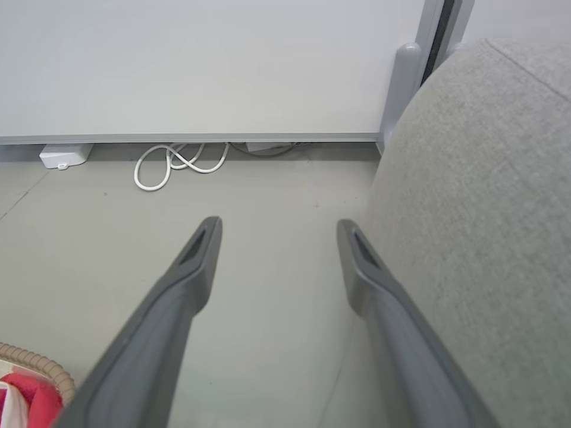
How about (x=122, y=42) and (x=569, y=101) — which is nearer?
(x=569, y=101)

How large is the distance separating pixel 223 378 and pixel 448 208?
0.325m

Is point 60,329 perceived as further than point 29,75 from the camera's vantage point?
No

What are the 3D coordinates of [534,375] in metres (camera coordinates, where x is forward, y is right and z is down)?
(0.090, 0.080, 0.052)

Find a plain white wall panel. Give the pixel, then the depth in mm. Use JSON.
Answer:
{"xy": [171, 66], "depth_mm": 494}

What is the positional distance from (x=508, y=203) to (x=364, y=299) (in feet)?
0.272

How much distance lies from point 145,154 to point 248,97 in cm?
30.4

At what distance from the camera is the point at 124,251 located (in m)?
0.483

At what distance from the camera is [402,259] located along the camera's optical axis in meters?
0.197

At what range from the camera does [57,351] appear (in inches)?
14.53

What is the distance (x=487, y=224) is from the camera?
12.3 cm

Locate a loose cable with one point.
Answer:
(182, 161)

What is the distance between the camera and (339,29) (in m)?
0.446

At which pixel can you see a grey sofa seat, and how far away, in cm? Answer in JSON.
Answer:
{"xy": [527, 208], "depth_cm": 10.8}

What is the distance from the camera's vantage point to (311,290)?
0.429 meters

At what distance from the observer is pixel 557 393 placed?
8.2 centimetres

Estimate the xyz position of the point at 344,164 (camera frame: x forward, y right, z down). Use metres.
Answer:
(0.638, 0.130, -0.108)

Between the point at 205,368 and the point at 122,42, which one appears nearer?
the point at 205,368

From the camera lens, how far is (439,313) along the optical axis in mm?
145

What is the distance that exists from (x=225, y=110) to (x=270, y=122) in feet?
0.292
